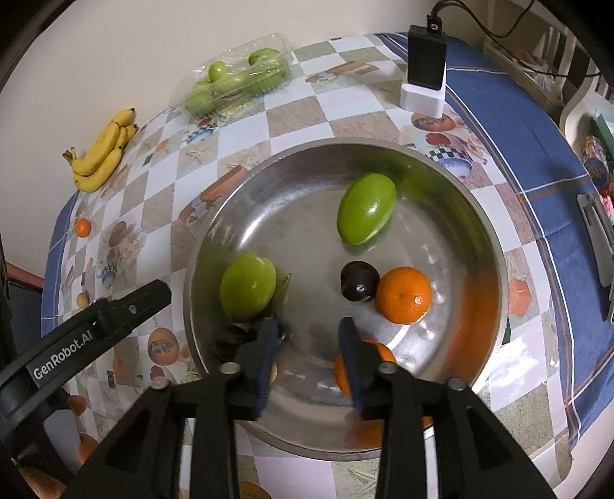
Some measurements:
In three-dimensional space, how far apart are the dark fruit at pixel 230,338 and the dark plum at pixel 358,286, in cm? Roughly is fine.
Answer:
10
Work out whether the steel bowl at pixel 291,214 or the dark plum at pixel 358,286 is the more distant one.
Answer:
steel bowl
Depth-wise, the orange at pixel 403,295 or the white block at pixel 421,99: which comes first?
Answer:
orange
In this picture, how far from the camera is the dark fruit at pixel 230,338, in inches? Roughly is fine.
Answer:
6
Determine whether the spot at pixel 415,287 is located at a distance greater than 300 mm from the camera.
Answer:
no
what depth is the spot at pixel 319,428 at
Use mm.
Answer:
133
